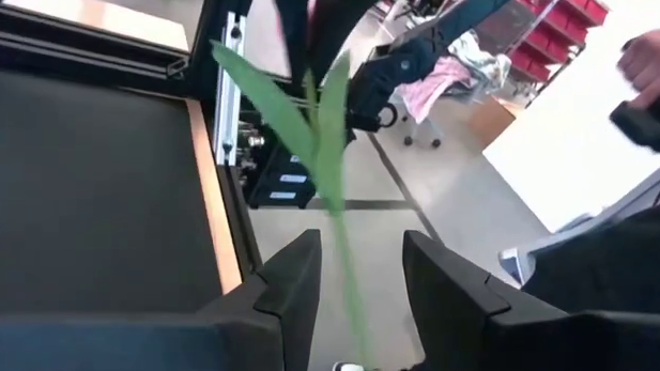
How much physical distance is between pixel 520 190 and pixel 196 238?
10.825ft

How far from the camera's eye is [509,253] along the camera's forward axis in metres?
1.20

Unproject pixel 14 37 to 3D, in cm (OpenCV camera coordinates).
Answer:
(-28.2, -13.2, 31.3)

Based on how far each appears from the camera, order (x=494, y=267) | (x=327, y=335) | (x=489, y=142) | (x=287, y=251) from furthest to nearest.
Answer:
1. (x=489, y=142)
2. (x=494, y=267)
3. (x=327, y=335)
4. (x=287, y=251)

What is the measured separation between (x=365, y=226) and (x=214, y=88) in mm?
1367

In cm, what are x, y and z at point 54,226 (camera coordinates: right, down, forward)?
(-18.7, 2.8, 23.5)

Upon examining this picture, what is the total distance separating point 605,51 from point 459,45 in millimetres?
1290

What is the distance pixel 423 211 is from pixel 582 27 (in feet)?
9.33

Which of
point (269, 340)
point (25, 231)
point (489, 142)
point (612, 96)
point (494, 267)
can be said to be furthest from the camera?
point (489, 142)

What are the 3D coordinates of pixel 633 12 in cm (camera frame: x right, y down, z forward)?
(270.7, -154.4, 303.5)

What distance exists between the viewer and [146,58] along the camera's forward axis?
1.288ft

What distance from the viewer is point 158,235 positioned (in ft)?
0.88

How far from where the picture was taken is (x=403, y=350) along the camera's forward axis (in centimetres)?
131.1

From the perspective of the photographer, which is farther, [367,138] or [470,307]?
[367,138]

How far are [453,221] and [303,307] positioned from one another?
2203mm

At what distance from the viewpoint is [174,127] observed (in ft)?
1.16

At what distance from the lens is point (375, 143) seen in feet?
7.62

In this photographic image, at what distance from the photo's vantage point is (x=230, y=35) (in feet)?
1.15

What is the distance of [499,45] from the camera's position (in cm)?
257.5

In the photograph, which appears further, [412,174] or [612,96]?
[612,96]

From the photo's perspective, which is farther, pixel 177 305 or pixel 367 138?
pixel 367 138

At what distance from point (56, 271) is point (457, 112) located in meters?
3.87

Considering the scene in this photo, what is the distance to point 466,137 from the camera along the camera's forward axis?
331.6cm
